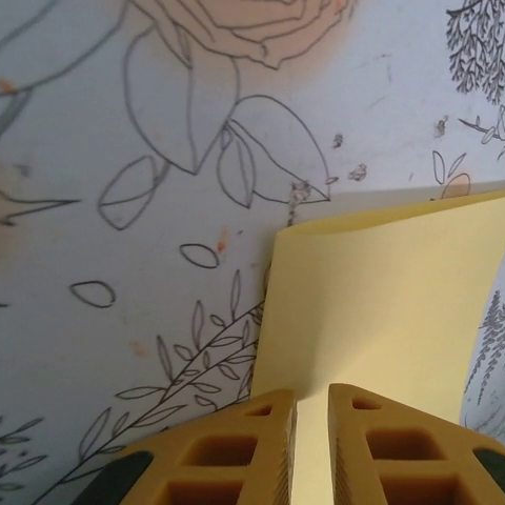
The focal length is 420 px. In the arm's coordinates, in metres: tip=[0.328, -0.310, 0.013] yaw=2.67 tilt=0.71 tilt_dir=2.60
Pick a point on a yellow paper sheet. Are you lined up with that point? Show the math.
Yellow paper sheet: at (376, 300)
Where the gripper would land, going straight down: (302, 399)
Error right in the picture ≈ 0.023 m
Error up in the picture ≈ 0.017 m
Picture right, in the arm's axes = (cos(yaw), sin(yaw)) = (cos(2.67), sin(2.67)) = (-0.891, 0.454)
Picture up, in the arm's axes = (-sin(yaw), cos(yaw)) = (-0.454, -0.891)
Move = error right × picture right + error up × picture up = 0.023 × (-0.891, 0.454) + 0.017 × (-0.454, -0.891) = (-0.028, -0.005) m
New position = tip + move = (0.328, -0.310) + (-0.028, -0.005) = (0.300, -0.315) m
Length of the move = √((-0.028)² + (-0.005)²) = 0.028 m
Lined up (within 0.02 m)? 0.028 ≥ 0.02, so no
